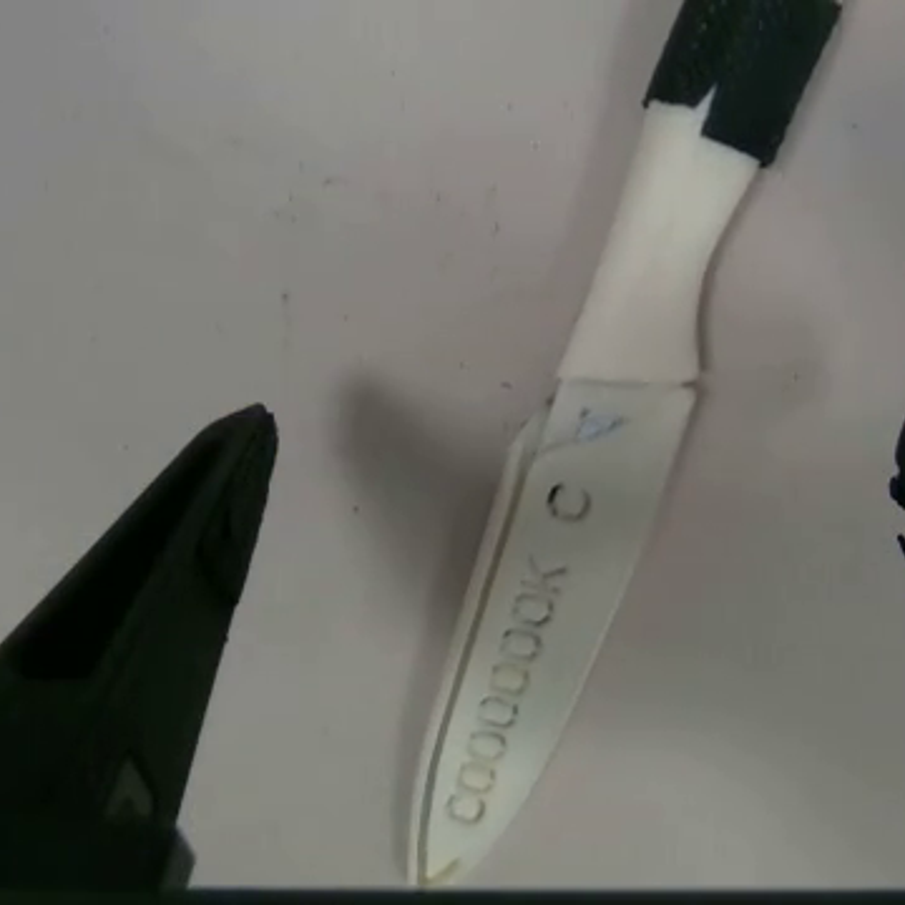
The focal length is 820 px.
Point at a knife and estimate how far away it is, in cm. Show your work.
Position in the image: (594, 451)
Opposite edges: (544, 412), (672, 459)
Size in pixels = √((672 - 544)² + (459 - 412)²) = 136 px
Real size ≈ 2.3 cm
Depth = focal length × real size / size in pixels = 820 × 2.3 / 136 = 13.9 cm
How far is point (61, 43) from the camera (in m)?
0.129
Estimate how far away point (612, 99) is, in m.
0.130
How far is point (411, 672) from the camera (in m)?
0.157
